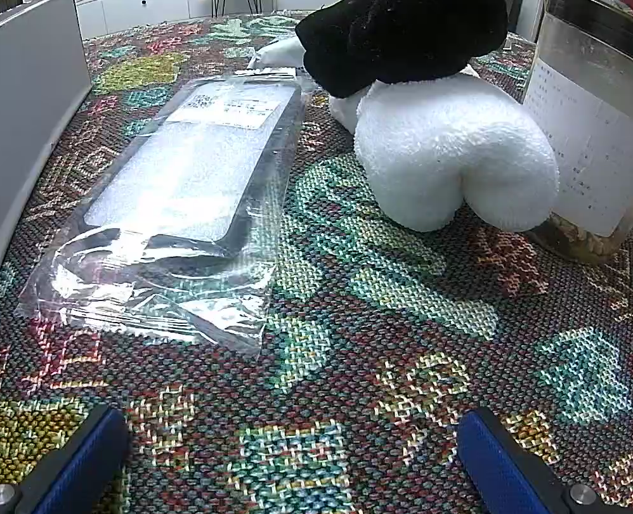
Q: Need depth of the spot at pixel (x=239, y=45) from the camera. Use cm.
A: approx. 39.3 centimeters
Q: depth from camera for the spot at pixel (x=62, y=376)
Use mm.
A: approx. 126 millimeters
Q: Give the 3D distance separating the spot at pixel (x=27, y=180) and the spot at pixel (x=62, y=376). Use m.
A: approx. 0.149 meters
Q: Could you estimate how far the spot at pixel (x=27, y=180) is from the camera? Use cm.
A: approx. 19.9 centimeters
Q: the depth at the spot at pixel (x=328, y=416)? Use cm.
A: approx. 12.6 centimeters
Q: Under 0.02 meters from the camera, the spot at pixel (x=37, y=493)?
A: no
